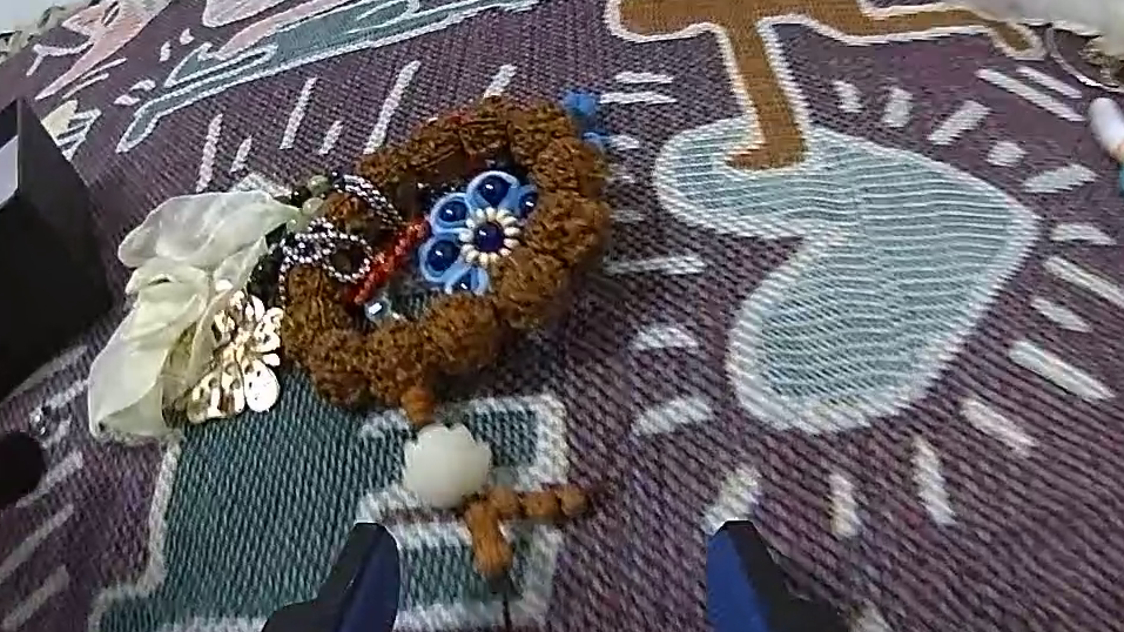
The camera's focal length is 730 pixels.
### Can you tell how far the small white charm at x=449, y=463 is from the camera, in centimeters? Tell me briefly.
The small white charm at x=449, y=463 is at a depth of 15.2cm.

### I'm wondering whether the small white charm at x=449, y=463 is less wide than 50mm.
yes

